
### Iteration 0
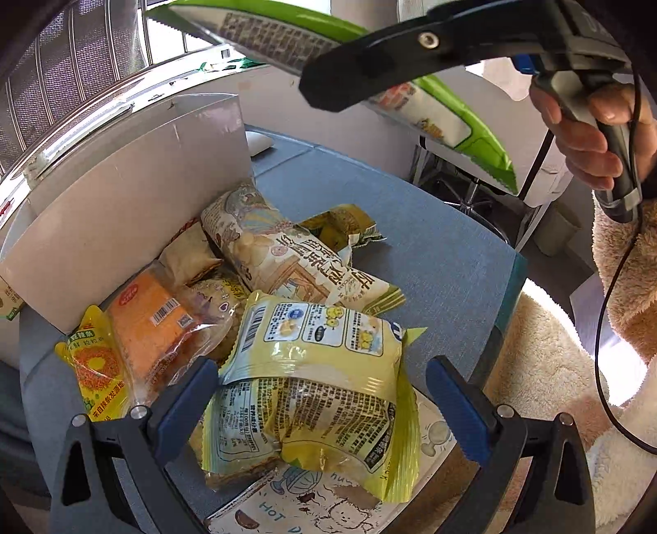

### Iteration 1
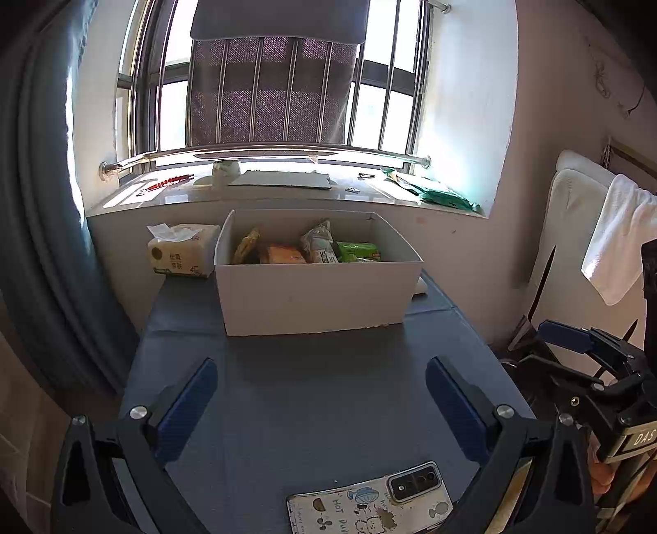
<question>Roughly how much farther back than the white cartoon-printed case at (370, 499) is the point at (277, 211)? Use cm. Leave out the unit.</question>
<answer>28.0</answer>
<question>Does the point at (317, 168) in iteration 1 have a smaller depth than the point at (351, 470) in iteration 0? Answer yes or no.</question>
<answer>no</answer>
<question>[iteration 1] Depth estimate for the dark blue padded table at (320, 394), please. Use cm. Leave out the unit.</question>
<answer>28.8</answer>
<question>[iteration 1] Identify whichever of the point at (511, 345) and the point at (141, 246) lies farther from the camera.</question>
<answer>point at (511, 345)</answer>
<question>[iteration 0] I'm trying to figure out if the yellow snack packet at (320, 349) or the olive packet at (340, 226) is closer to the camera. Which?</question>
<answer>yellow snack packet</answer>
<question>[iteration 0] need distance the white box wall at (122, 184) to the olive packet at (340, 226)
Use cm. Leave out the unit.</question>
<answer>19.0</answer>
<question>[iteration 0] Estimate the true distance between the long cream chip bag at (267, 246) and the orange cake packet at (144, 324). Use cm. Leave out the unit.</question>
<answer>10.3</answer>
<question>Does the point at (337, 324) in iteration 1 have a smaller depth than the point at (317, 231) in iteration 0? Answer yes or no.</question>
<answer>no</answer>
